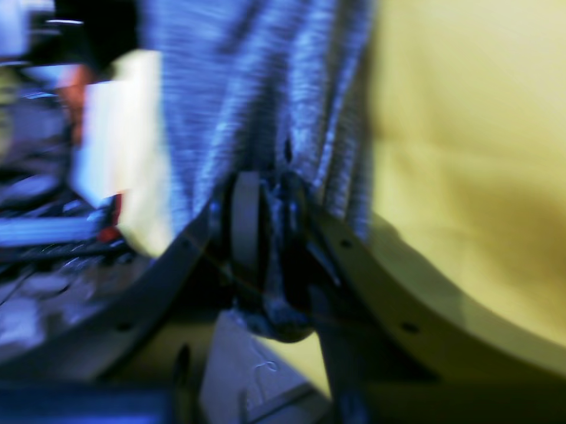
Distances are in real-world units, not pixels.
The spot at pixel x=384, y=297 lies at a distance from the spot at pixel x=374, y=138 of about 6.9 cm.
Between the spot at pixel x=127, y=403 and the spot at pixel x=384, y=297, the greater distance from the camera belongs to the spot at pixel x=384, y=297.
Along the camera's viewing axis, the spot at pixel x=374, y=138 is 11.7 cm out.
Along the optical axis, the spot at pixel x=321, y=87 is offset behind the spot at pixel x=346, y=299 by 4.3 cm.
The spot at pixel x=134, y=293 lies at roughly 6.7 cm from the camera.
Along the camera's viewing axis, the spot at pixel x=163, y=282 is 7.0 cm out.
